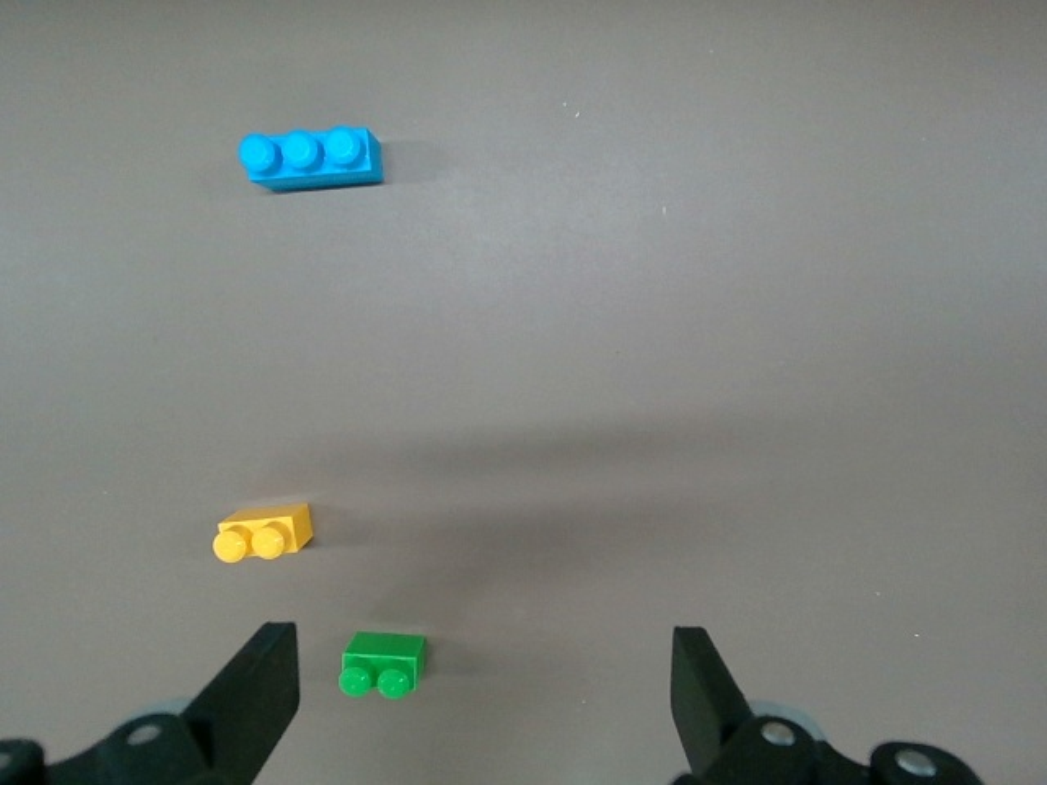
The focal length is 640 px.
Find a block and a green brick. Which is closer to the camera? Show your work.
Block: at (339, 156), depth: about 46.0 cm
Green brick: at (386, 661), depth: about 52.6 cm
Depths: 46.0 < 52.6
Closer to the camera: block
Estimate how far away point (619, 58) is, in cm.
49.6
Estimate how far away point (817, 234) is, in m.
0.513
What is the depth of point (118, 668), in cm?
57.2
